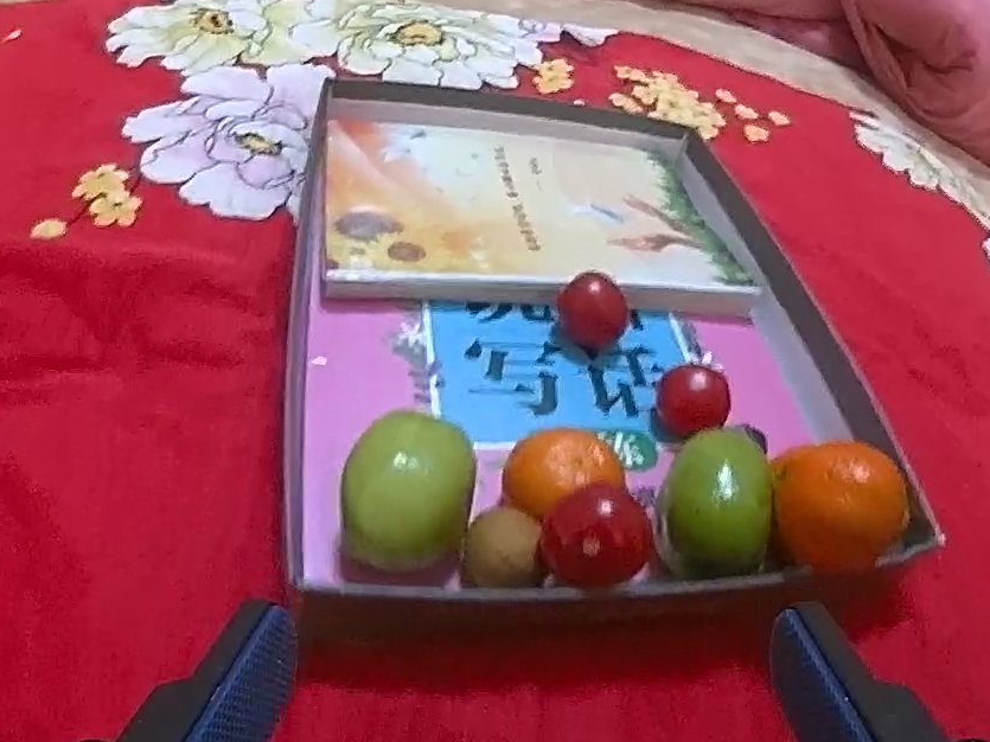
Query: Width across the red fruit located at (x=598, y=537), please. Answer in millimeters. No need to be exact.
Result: 31 millimetres
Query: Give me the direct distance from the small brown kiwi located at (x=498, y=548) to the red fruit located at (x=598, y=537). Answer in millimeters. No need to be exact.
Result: 32 millimetres
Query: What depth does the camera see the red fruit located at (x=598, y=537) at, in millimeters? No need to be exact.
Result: 192 millimetres
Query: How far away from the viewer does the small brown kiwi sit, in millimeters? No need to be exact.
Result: 207 millimetres
